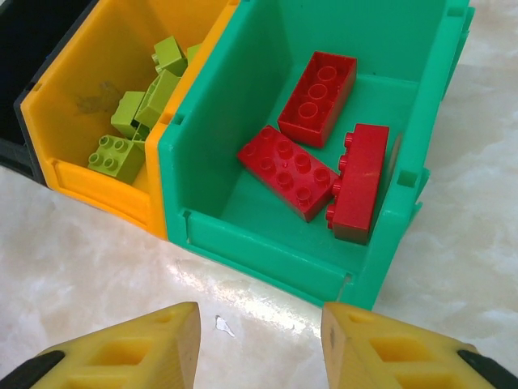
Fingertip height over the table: 10.2 centimeters
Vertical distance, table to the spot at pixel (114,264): 0.0 centimeters
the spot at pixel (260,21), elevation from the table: 6.8 centimeters
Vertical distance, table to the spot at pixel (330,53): 2.1 centimeters
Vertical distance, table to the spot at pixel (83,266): 0.0 centimeters
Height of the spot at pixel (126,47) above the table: 5.1 centimeters
